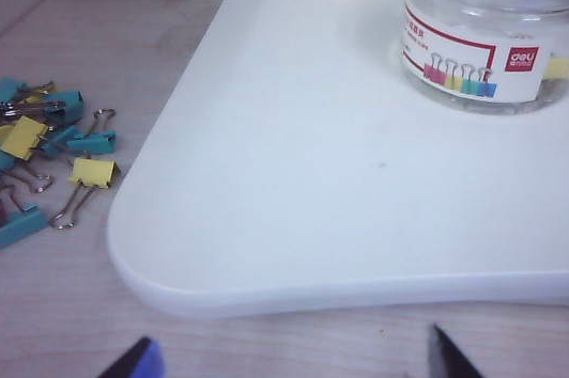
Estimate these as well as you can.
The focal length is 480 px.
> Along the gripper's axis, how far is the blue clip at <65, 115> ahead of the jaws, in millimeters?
Approximately 239mm
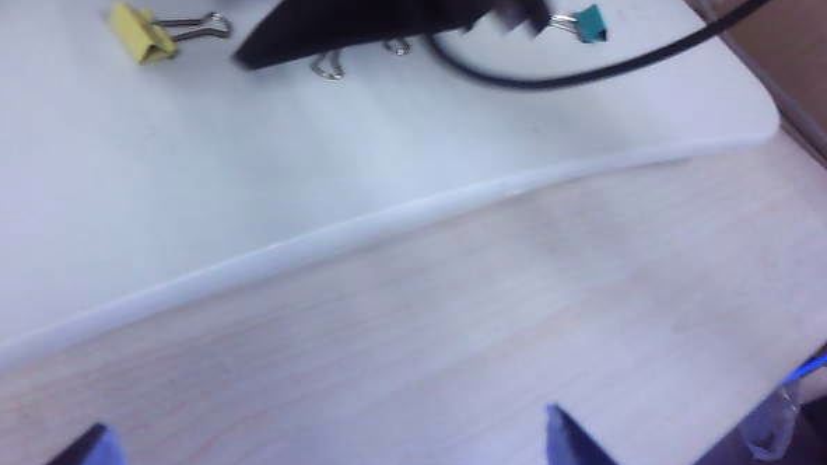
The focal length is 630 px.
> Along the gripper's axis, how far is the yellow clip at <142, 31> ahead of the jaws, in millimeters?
Approximately 185mm
